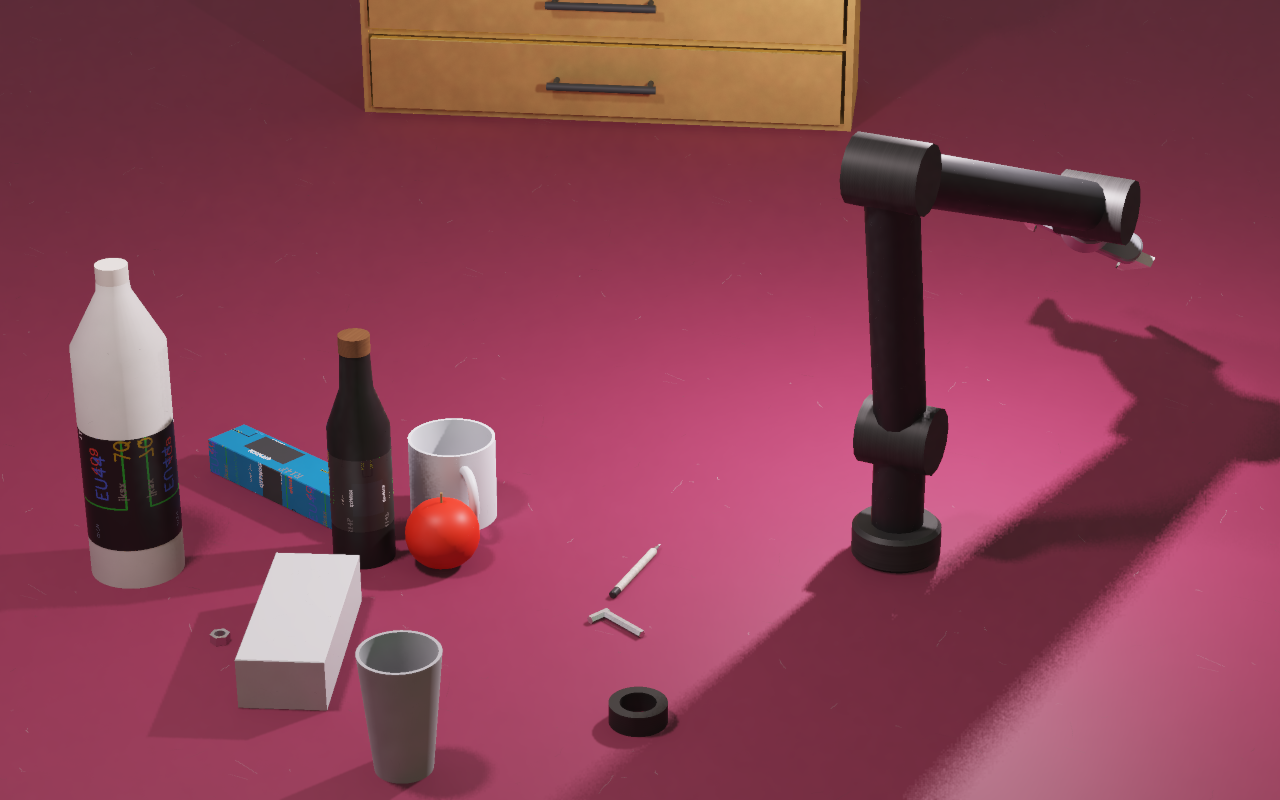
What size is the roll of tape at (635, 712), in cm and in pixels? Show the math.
Real size ≈ 5.0 cm
Edges: (608, 712), (667, 712)
Size in the image = 667 - 608 = 59 px
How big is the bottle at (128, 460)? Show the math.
Real size ≈ 31.9 cm
Edges: (110, 258), (140, 587)
Size in the image = √((140 - 110)² + (587 - 258)²) = 330 px
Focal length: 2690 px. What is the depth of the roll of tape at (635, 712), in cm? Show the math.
Distance = focal length · real size / size in the image = 2690 · 5.0 / 59 = 228.0 cm
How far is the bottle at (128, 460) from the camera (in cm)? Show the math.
Distance = focal length · real size / size in the image = 2690 · 31.9 / 330 = 260.0 cm
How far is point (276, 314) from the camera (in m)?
3.10
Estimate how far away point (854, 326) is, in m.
3.07
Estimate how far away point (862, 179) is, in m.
2.35
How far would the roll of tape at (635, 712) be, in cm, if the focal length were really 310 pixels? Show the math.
Distance = focal length · real size / size in the image = 310 · 5.0 / 59 = 26.3 cm
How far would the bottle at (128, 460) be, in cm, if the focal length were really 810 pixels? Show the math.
Distance = focal length · real size / size in the image = 810 · 31.9 / 330 = 78.3 cm
